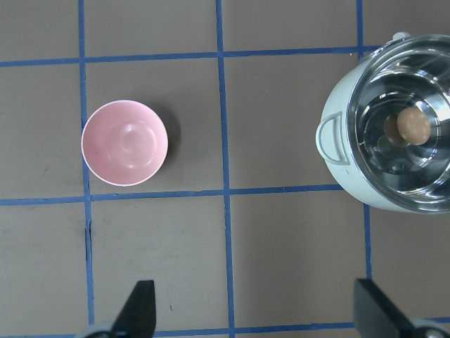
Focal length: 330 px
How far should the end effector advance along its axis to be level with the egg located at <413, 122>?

32.9 cm

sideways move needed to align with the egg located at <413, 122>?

Right 26.2 cm

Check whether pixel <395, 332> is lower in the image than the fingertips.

Yes

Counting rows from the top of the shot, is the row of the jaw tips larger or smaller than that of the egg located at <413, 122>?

Larger

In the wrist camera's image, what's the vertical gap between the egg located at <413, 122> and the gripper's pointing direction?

Up 9.3 cm

